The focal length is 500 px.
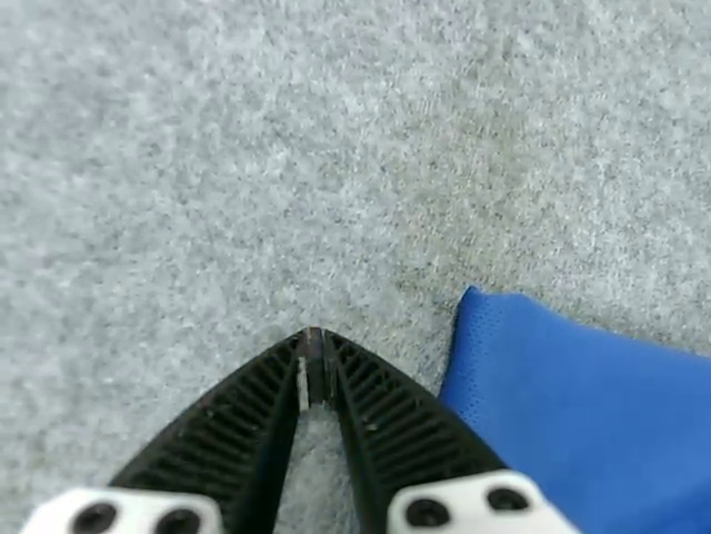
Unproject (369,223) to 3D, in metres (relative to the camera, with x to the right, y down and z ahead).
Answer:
(0.007, -0.010, 0.131)

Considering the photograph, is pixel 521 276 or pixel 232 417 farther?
pixel 521 276

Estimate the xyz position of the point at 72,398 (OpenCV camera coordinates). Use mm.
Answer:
(-58, 29, 108)

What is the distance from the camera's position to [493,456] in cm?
8.5

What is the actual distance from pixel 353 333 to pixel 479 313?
3.5cm

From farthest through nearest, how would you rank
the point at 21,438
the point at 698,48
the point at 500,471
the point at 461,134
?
1. the point at 698,48
2. the point at 461,134
3. the point at 21,438
4. the point at 500,471

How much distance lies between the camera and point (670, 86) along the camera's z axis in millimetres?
165

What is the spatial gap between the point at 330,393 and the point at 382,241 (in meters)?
0.04

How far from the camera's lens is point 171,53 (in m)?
0.12

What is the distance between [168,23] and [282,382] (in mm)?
84

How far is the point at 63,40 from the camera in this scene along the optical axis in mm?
108

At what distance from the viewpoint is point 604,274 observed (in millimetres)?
158

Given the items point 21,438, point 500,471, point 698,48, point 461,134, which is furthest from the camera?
point 698,48

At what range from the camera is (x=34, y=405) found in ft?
0.35

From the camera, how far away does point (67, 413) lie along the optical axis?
4.25 inches

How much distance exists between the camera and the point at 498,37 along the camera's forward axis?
14.5 centimetres

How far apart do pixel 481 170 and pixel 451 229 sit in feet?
0.06

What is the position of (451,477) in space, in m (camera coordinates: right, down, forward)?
(0.017, 0.035, 0.081)

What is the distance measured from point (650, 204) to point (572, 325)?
5.5cm

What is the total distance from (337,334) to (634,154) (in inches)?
4.47

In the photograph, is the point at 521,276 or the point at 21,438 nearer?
the point at 21,438

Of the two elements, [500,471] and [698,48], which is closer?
[500,471]

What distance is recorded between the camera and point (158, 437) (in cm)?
8.8
